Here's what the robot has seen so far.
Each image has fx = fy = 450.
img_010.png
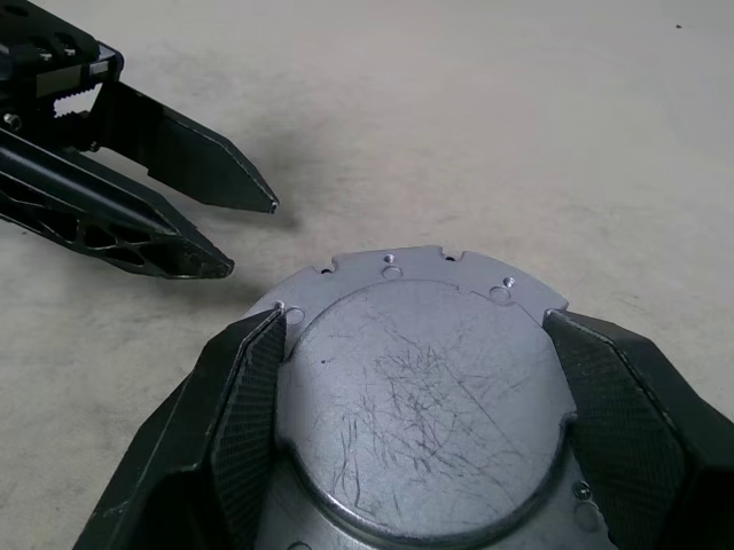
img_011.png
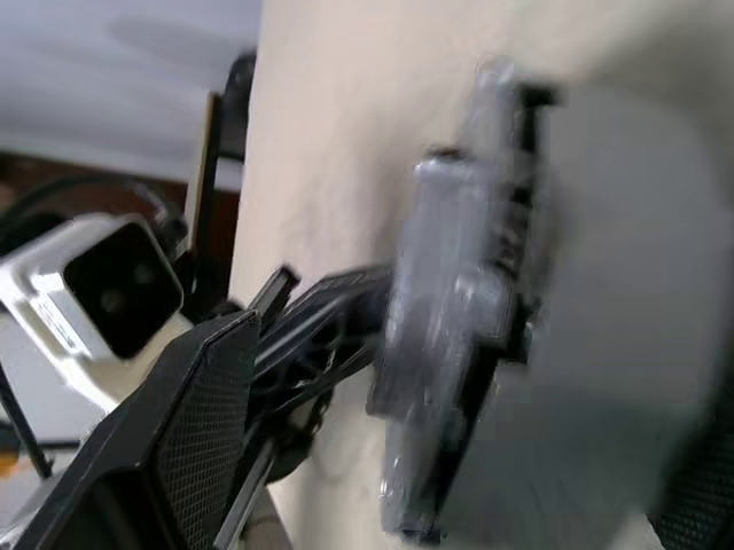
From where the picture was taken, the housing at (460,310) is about 7.3 cm away.
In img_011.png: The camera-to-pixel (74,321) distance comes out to 13.9 cm.
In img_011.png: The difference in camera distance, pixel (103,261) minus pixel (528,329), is 8.1 cm.
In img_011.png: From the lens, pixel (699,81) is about 9.1 cm away.
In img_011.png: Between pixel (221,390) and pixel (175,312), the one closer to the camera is pixel (221,390).
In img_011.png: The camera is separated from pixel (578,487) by 7.2 cm.
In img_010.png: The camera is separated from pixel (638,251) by 16.4 cm.
